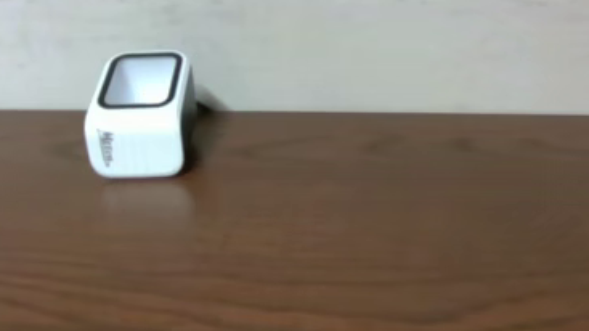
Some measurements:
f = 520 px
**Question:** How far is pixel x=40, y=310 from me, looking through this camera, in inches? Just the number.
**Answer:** 13.6

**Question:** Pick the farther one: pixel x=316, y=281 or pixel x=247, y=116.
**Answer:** pixel x=247, y=116

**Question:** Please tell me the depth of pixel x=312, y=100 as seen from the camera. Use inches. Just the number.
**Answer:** 23.8

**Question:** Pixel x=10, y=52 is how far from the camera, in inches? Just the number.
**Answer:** 24.8

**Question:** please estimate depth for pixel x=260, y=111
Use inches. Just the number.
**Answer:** 24.4

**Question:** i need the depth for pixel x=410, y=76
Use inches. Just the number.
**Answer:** 22.7

